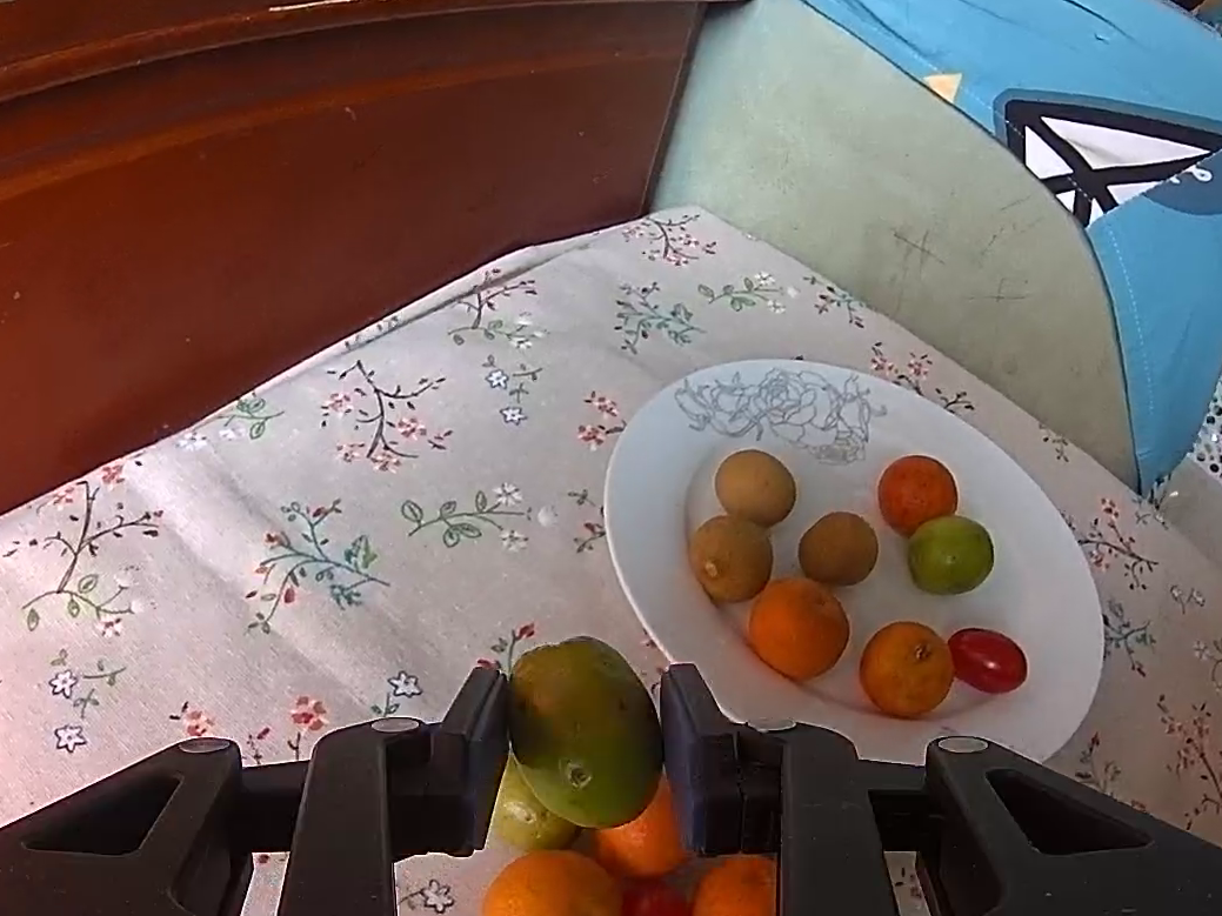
[INFO] the orange at x=796, y=621 grasp width: 3.2 centimeters
[INFO] the green fruit at x=587, y=739 distance from the plate at x=835, y=425: 26.6 centimeters
[INFO] the plate depth value: 36.8 centimeters
[INFO] farther from camera (the green fruit at x=587, y=739 vs the orange at x=796, y=621): the orange
